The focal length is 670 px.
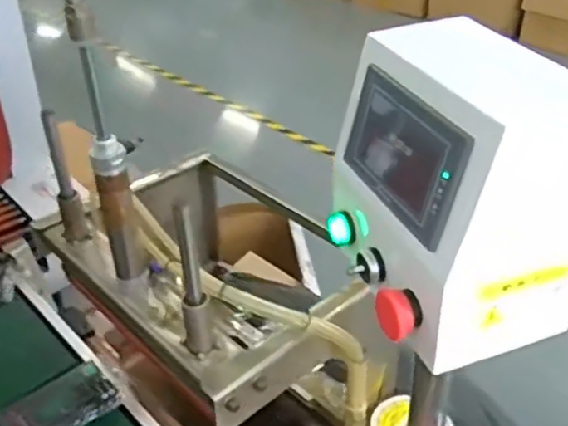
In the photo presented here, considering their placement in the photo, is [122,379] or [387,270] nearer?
[387,270]

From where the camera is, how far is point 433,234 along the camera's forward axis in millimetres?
453

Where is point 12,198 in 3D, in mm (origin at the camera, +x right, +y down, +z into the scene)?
(-495, -26, 1211)

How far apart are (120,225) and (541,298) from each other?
41.5 cm

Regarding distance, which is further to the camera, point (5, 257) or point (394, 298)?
point (5, 257)

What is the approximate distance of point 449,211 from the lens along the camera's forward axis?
1.450 feet

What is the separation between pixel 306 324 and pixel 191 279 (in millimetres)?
131

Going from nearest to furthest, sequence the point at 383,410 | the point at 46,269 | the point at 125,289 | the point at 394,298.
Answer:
1. the point at 394,298
2. the point at 125,289
3. the point at 383,410
4. the point at 46,269

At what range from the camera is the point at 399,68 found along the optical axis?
48.0 centimetres

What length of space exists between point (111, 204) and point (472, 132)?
0.39m

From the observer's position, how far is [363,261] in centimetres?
53.5

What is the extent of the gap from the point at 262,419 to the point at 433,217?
832 mm

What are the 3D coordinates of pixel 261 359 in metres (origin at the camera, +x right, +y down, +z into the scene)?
(-0.022, 0.145, 0.673)

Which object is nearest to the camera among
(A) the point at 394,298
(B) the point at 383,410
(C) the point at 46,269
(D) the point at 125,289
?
(A) the point at 394,298

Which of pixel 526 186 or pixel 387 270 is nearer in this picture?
pixel 526 186

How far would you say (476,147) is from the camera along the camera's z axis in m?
0.42

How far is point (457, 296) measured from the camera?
18.06 inches

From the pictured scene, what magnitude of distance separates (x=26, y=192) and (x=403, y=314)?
92.0cm

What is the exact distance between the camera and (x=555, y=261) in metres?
0.48

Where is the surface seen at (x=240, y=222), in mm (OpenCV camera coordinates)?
(-124, 28, 1898)

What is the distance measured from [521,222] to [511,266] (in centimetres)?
3.4

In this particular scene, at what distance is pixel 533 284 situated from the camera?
1.574 feet

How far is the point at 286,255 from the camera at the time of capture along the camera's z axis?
1948mm
